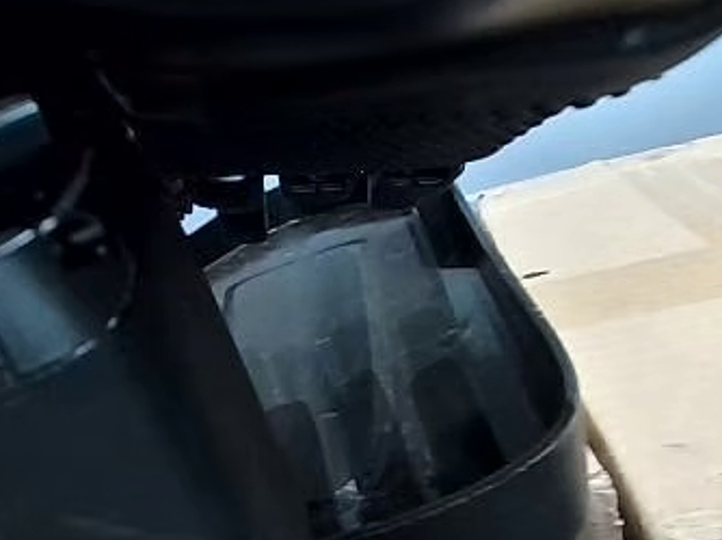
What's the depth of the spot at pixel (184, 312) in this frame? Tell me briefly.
The camera is separated from the spot at pixel (184, 312) by 0.070 m.

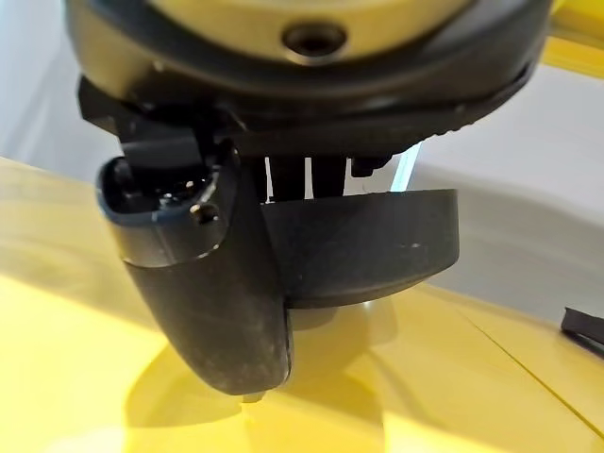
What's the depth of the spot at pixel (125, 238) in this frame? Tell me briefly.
The camera is separated from the spot at pixel (125, 238) by 0.059 m.

